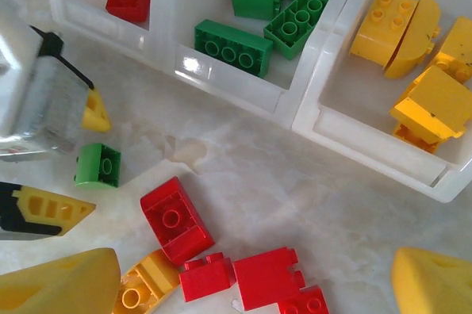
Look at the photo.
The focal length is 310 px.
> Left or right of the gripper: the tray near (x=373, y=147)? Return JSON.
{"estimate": "right"}
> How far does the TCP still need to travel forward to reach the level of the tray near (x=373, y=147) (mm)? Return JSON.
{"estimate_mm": 125}
